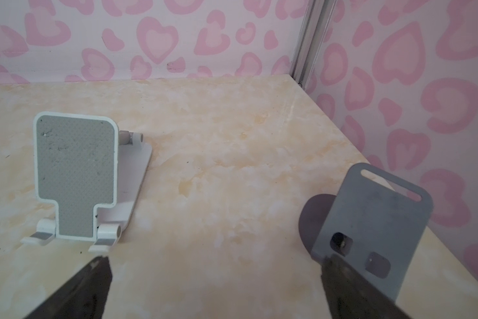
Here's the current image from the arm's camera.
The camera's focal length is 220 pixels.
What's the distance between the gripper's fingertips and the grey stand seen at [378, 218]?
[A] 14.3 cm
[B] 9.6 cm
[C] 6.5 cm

[A] 14.3 cm

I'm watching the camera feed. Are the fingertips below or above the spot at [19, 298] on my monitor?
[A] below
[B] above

[B] above

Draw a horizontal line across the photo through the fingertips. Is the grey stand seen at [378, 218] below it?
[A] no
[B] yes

[A] no

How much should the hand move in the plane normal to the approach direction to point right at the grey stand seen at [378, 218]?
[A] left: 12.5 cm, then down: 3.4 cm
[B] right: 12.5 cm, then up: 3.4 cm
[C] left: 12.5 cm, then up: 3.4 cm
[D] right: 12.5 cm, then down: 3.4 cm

[D] right: 12.5 cm, then down: 3.4 cm

